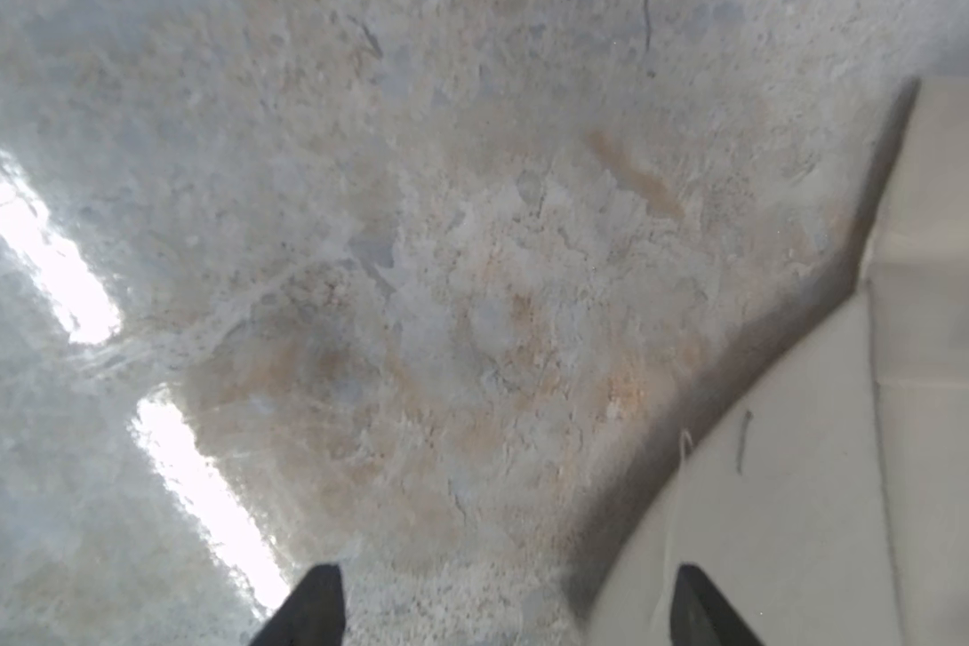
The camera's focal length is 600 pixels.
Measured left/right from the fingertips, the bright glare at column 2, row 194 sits 7.8 cm left.
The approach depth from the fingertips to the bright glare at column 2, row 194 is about 2.4 cm.
